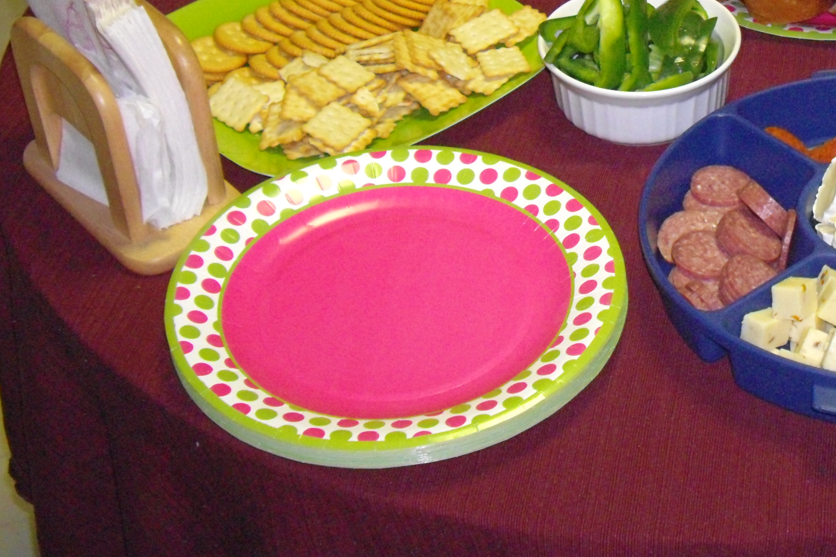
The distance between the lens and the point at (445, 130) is 1.34 m.
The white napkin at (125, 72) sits 1.19 m from the camera.
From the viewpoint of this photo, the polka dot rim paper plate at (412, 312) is 1.19 m away.
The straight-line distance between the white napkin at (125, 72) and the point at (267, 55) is 0.21 m.
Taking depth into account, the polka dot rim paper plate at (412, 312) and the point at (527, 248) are 0.08 m apart.
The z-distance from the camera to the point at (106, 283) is 1.22 m.
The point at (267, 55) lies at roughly 1.40 m from the camera.
